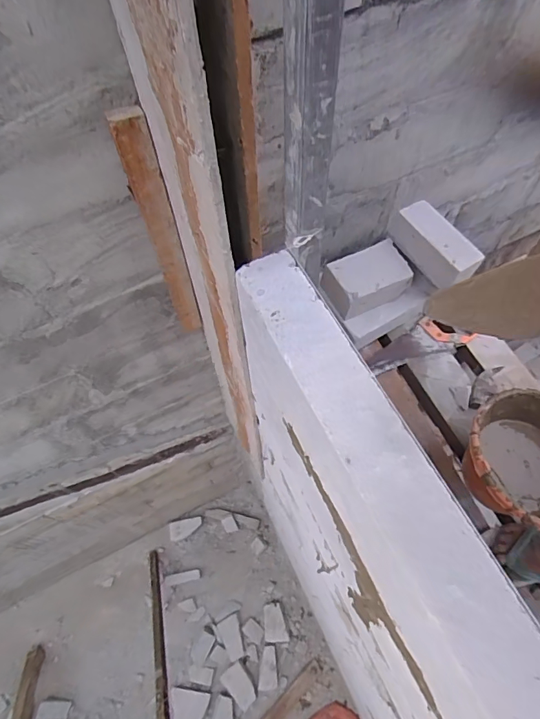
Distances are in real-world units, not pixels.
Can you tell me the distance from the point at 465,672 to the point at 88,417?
1.186 metres

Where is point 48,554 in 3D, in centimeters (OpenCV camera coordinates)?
(-113.2, 99.4, 221.1)

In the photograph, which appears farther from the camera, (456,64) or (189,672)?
(189,672)

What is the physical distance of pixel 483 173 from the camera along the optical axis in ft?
4.166

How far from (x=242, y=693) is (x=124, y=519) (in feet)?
3.631

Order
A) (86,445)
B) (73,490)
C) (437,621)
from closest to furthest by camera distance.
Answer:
(437,621), (86,445), (73,490)

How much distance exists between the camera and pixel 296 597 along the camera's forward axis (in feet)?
8.262

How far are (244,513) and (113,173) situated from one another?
92.30 inches

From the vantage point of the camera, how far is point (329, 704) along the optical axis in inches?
89.53

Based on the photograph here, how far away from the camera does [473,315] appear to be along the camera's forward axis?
1.310ft

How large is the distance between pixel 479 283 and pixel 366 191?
0.763 m

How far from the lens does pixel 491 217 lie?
149.7 cm

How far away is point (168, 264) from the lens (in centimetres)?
92.2

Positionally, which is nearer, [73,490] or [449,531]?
[449,531]

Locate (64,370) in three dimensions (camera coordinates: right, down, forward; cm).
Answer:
(-50.5, 2.8, 106.6)

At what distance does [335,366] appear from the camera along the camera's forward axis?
1.541ft

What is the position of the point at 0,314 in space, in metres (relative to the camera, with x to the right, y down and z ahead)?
(-0.514, -0.086, 0.828)

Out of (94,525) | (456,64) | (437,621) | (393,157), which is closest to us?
(437,621)

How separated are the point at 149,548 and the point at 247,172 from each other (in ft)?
8.411

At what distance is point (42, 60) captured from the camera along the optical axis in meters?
0.542

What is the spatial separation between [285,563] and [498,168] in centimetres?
230.2

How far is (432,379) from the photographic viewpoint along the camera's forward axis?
1.023 meters

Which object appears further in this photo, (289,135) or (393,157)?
(393,157)
